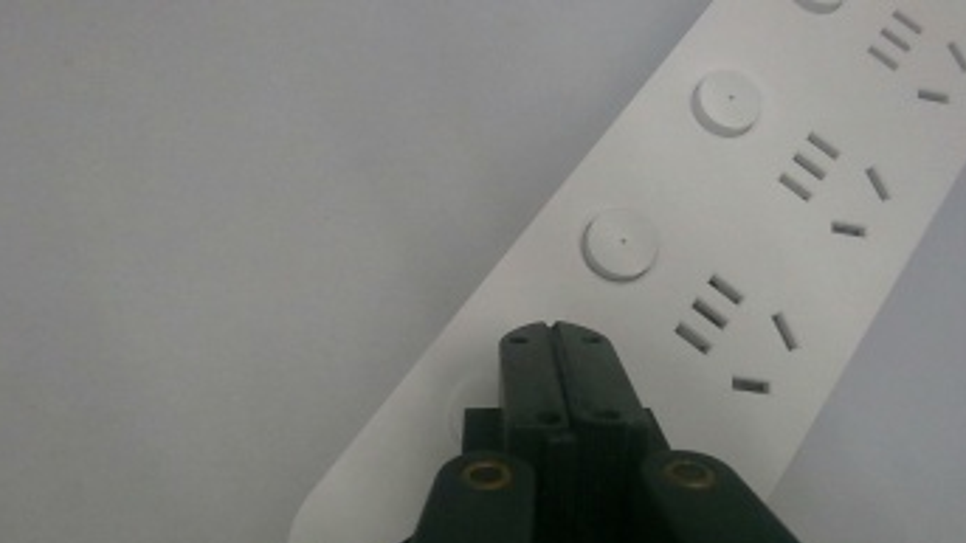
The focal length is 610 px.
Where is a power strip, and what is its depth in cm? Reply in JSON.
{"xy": [744, 181], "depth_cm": 13.0}
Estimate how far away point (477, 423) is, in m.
0.086
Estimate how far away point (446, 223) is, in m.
0.154
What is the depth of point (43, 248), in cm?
13.9
